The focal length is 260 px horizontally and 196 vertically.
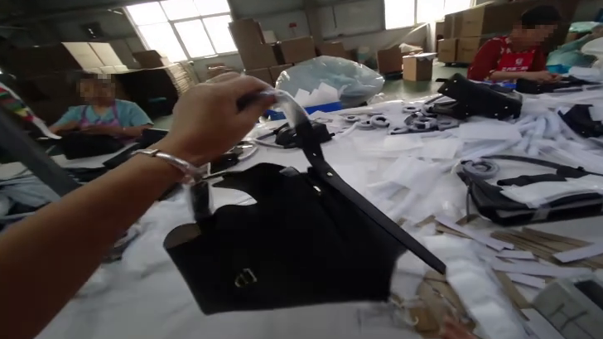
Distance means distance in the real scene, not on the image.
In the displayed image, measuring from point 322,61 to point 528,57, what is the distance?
1.713 meters

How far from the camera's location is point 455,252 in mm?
502

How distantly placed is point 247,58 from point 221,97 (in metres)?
3.902

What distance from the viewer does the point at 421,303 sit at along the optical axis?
0.432 meters

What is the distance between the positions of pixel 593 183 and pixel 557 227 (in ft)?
0.547

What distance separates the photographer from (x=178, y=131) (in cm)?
23.1

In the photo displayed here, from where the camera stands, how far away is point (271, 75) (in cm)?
399.6

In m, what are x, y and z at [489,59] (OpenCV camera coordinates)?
(1.173, -0.908, 1.462)

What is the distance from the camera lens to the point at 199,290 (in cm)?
35.5

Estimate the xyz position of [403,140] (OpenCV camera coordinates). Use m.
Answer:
(0.404, -0.153, 0.981)

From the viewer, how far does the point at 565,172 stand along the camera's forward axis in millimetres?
616

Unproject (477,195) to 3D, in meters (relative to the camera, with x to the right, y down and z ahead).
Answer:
(0.429, 0.083, 0.603)

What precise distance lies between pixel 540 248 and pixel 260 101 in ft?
2.043

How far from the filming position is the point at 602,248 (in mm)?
461

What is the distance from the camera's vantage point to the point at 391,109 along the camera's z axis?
52.64 inches

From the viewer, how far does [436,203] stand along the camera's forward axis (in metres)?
0.635
